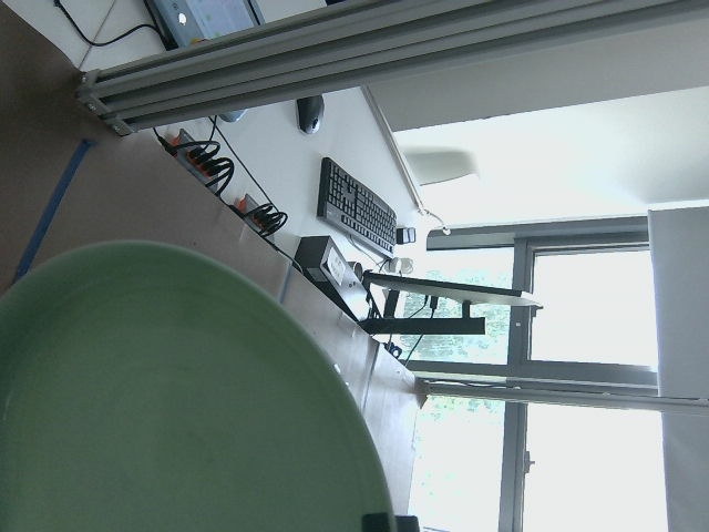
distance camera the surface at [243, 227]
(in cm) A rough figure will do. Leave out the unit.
78

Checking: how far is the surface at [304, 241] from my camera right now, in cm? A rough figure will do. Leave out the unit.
111

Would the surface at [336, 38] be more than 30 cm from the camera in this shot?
yes

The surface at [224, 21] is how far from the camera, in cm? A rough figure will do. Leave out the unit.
86

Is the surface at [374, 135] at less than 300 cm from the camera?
yes

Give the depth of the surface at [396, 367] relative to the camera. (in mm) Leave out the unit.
1368

